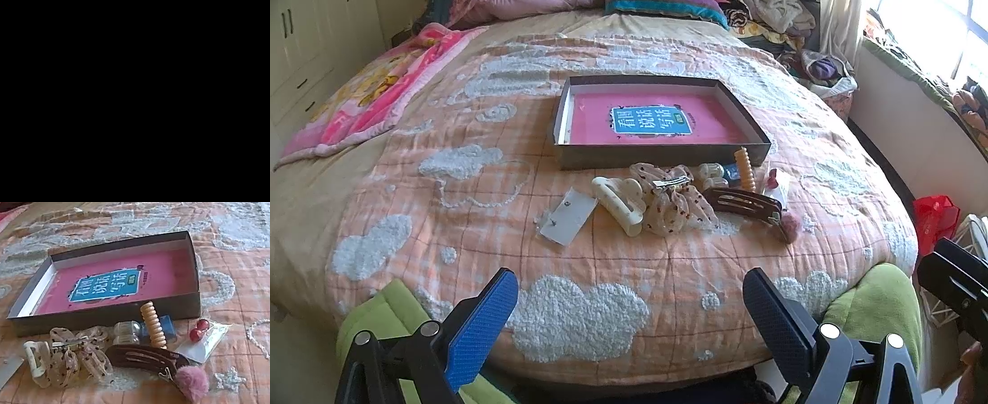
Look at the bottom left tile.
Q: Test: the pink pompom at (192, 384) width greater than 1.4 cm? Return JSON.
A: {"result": true}
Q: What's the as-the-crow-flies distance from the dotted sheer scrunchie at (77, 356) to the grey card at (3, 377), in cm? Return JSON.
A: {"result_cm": 12.8}
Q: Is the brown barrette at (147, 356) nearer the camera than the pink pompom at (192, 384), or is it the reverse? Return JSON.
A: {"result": "pink pompom"}
